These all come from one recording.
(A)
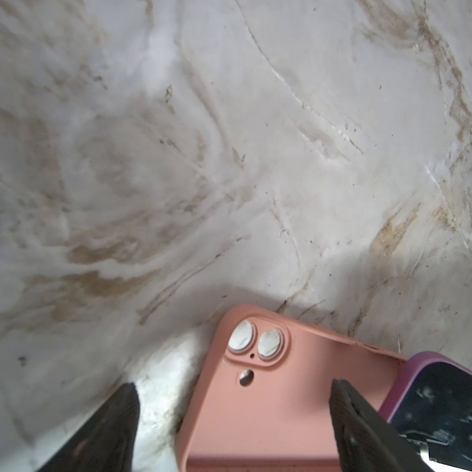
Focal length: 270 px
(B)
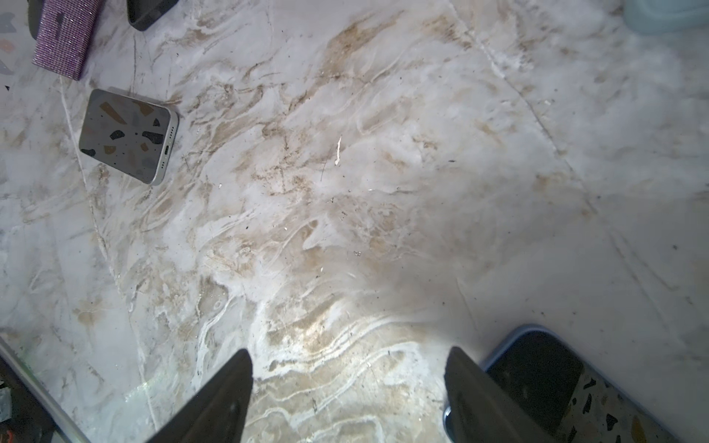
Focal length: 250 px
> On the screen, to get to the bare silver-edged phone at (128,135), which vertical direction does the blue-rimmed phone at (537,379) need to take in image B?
up
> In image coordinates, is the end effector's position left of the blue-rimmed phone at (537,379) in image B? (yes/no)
yes
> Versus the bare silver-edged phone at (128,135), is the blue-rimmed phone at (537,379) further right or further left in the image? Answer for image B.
right
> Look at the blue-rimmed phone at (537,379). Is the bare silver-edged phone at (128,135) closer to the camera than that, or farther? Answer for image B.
farther
